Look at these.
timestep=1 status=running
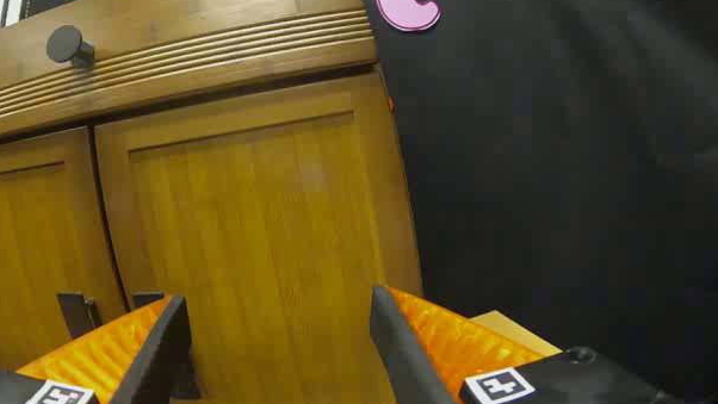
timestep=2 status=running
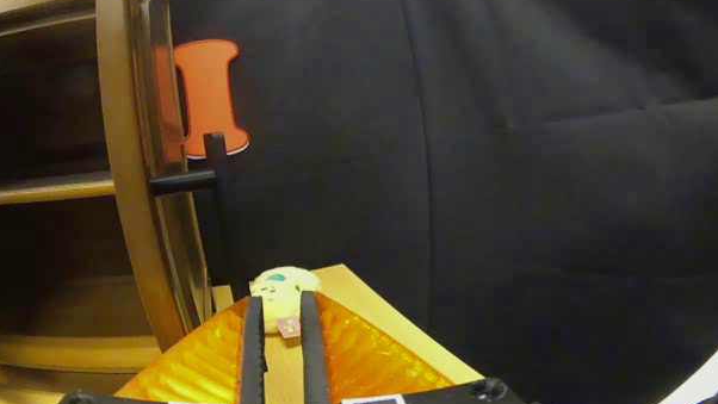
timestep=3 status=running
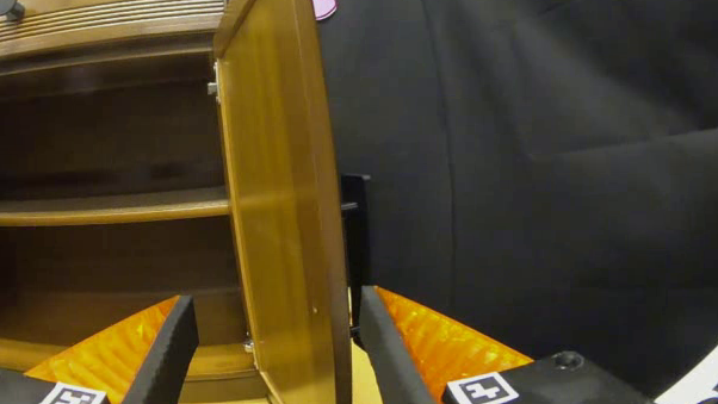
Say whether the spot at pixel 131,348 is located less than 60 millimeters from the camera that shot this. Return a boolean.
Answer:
False
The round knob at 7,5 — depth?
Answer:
235 millimeters
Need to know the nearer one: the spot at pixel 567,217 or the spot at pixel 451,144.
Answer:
The spot at pixel 567,217
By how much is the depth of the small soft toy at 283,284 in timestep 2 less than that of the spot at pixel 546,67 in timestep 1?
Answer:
141 millimeters
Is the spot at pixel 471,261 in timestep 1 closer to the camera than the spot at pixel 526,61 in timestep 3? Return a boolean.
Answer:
False
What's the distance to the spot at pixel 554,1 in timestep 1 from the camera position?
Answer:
803 millimeters
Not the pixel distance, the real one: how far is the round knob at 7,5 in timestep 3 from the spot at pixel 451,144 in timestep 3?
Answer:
1117 millimeters
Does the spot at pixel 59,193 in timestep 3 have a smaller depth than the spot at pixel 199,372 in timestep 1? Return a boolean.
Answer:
False
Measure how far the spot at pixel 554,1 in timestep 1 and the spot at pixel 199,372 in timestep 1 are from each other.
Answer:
1144 millimeters
